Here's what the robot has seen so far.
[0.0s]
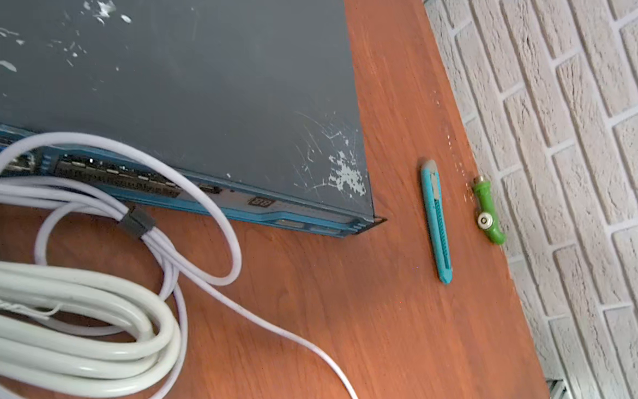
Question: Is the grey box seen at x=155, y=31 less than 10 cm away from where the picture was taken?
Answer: No

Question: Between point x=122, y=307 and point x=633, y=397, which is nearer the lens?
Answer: Point x=122, y=307, it seems.

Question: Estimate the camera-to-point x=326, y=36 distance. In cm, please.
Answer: Looks like 34.6 cm.

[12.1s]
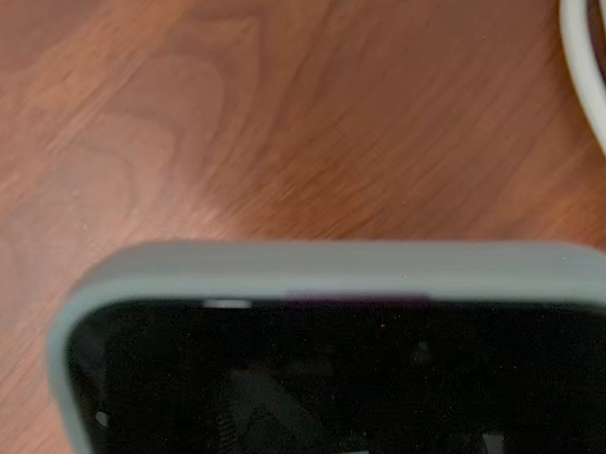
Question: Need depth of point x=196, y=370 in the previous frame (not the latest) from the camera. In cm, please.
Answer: I'd say 22.6 cm.

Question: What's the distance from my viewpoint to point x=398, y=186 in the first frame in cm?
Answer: Around 41.8 cm.

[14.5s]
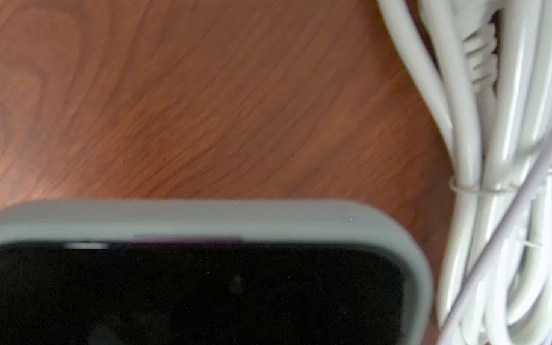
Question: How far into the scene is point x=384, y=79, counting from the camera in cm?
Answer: 16.4 cm.

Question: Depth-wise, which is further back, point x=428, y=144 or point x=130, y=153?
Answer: Point x=428, y=144 is the more distant one.

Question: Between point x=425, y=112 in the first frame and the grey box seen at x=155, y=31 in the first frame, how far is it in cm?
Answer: Somewhere around 37.5 cm.

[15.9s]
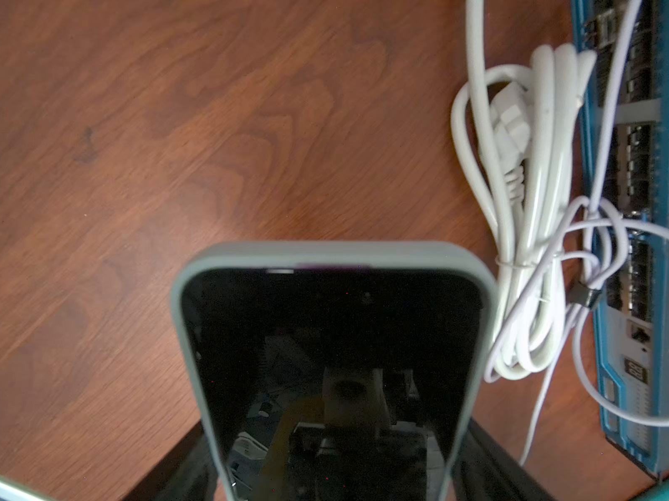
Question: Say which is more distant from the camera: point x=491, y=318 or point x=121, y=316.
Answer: Looks like point x=121, y=316.

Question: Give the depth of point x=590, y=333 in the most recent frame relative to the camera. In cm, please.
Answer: I'd say 22.7 cm.

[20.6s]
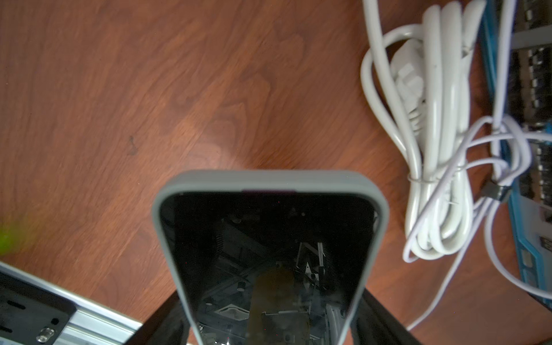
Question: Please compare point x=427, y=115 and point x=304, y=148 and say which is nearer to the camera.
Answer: That's point x=427, y=115.

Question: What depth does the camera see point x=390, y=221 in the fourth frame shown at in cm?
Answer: About 16.2 cm from the camera.

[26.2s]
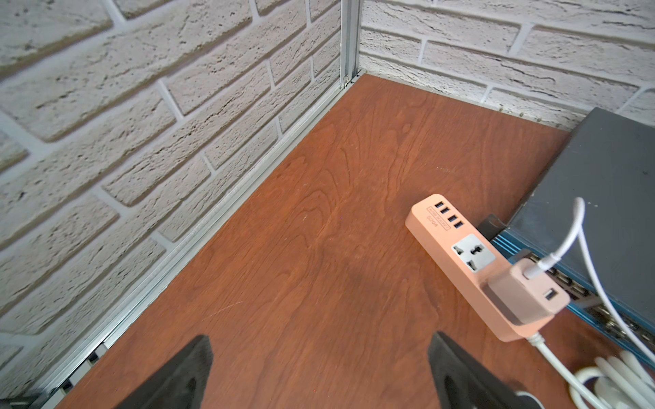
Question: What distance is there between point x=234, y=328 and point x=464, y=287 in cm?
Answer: roughly 25.6 cm

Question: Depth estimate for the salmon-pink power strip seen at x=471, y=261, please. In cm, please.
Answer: 24.6 cm from the camera.

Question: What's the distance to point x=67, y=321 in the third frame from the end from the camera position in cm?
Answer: Depth: 14.3 cm.

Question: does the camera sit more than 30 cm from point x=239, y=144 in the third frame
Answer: No

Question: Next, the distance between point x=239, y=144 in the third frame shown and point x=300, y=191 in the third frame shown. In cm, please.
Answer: It's about 3.1 cm.

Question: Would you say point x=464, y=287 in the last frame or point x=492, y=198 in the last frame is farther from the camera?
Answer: I'd go with point x=492, y=198 in the last frame.

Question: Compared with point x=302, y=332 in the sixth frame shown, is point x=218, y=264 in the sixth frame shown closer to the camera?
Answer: No

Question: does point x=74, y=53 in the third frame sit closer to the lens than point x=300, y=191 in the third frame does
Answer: Yes

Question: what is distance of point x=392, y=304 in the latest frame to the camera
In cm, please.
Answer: Maybe 25.6 cm.

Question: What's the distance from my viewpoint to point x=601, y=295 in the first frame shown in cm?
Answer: I'd estimate 52.4 cm.

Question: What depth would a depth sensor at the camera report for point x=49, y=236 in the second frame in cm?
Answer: It's 15.5 cm away.

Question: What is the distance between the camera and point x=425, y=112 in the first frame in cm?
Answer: About 52.6 cm.

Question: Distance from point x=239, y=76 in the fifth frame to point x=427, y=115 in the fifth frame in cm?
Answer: Around 12.2 cm.

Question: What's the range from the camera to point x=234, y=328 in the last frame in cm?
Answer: I'd say 25.5 cm.

